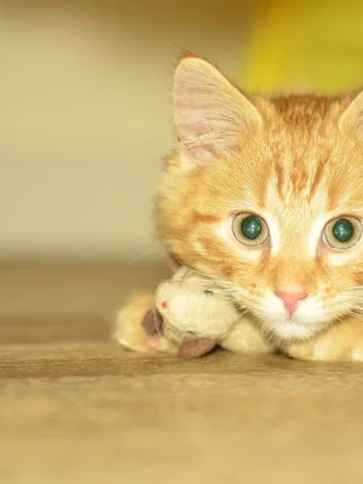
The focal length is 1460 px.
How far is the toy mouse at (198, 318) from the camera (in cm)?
53.2
